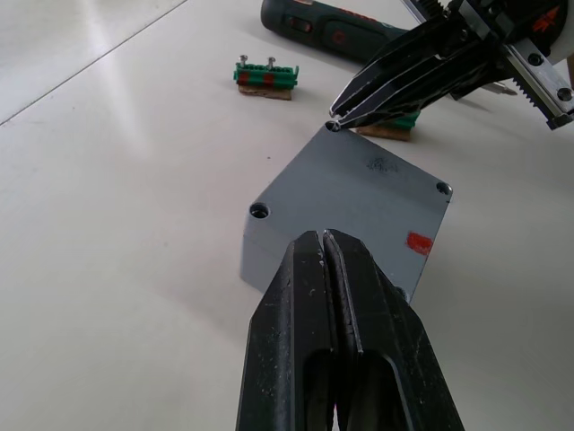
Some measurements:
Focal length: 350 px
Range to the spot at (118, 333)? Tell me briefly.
The spot at (118, 333) sits about 0.161 m away.

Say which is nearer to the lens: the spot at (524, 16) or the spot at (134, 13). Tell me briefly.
Closer: the spot at (524, 16)

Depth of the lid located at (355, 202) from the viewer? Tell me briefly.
It's roughly 0.158 m from the lens.

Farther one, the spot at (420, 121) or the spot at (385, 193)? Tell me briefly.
The spot at (420, 121) is deeper.

